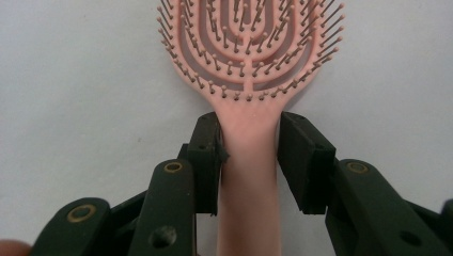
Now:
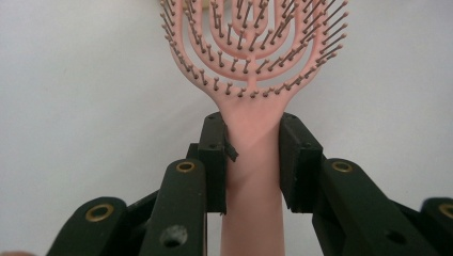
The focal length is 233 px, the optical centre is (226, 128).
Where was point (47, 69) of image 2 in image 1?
out of view
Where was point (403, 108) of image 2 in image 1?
out of view
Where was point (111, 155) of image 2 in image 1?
[70, 22]
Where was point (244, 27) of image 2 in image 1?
moved
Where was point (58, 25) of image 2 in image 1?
out of view
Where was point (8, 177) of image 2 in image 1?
out of view
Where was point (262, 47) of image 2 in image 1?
moved
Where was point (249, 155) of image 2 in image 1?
moved
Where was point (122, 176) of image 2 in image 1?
[94, 53]
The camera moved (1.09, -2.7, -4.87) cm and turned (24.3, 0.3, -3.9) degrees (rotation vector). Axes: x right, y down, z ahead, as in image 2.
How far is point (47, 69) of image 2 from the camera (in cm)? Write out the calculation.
In image 1: out of view, so can't triangulate
Estimated depth ≈ 21.4 cm
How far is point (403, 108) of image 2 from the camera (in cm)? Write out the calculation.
In image 1: out of view, so can't triangulate
Estimated depth ≈ 19.1 cm
